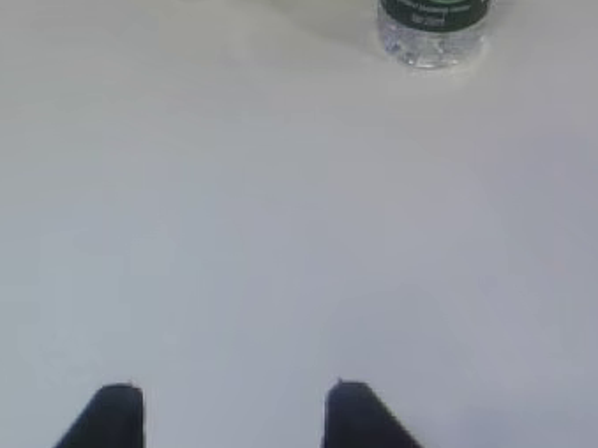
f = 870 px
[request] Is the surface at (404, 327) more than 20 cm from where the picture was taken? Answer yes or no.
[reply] yes
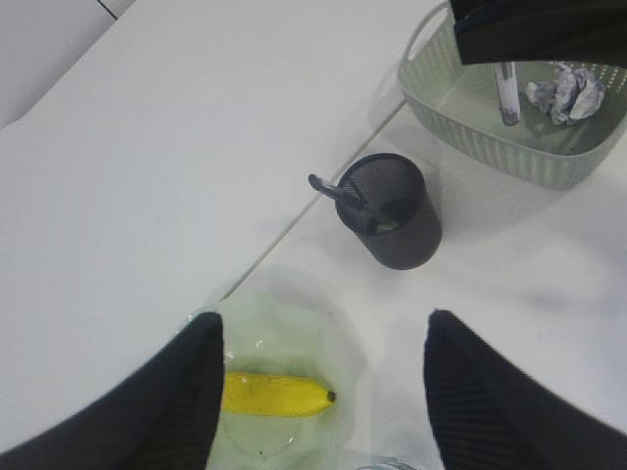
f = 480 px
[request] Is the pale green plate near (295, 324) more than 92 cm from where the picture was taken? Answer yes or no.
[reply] no
